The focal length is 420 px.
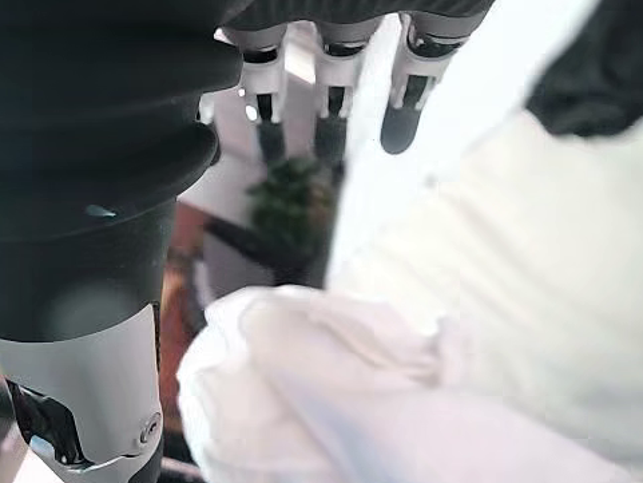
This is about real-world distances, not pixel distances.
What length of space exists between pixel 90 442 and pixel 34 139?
5.7cm

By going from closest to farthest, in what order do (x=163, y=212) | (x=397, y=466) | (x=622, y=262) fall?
(x=163, y=212) < (x=397, y=466) < (x=622, y=262)

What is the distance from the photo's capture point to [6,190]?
1.80 inches

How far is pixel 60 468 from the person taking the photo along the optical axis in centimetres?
7.7

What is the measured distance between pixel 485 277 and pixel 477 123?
0.801 feet

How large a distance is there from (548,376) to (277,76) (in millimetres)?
455

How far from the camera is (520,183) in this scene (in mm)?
540

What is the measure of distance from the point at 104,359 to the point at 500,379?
520 mm

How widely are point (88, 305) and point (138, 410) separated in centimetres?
2.8

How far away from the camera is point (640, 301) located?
0.399 meters

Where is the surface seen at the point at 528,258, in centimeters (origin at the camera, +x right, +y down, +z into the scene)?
(22.1, 2.0, 49.4)

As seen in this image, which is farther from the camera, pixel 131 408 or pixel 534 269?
pixel 534 269

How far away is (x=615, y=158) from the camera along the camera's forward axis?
1.480 ft

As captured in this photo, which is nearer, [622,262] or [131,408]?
[131,408]

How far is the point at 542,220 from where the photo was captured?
0.496m

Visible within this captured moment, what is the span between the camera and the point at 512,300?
497mm

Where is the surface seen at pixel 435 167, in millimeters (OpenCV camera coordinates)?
(177, -116, 714)

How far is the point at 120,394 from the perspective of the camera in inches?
2.70

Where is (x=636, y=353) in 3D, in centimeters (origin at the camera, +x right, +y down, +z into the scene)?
(27.2, 9.9, 40.4)

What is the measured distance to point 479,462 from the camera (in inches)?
3.12

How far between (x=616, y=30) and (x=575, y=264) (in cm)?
23.2

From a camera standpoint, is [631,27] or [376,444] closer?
[376,444]

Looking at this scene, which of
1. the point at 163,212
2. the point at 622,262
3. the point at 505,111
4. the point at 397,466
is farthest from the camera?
the point at 505,111
